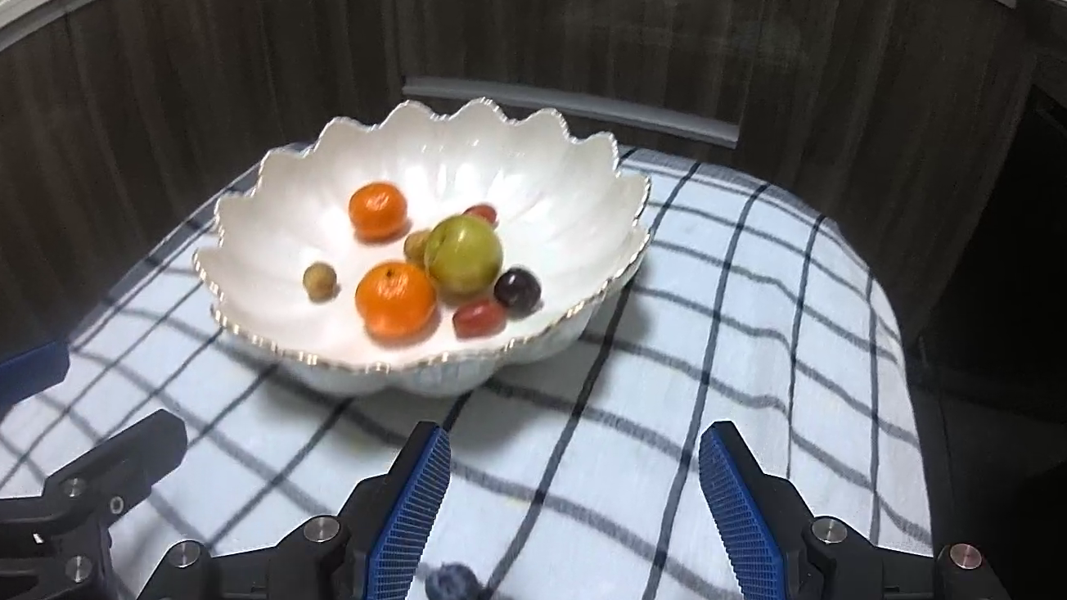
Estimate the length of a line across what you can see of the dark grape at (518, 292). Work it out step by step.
Physical span ~ 2.8 cm
Endpoints: (504, 273), (533, 312)
Span in the image = sqrt((533 - 504)**2 + (312 - 273)**2) = 49 px
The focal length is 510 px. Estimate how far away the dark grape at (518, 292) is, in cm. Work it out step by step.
Depth = focal length * physical span / span in the image = 510 * 2.8 / 49 = 29.1 cm
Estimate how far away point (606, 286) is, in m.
0.242
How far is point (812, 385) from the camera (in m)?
0.264
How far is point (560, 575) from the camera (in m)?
0.188
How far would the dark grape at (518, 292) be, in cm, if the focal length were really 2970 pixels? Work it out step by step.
Depth = focal length * physical span / span in the image = 2970 * 2.8 / 49 = 169.7 cm
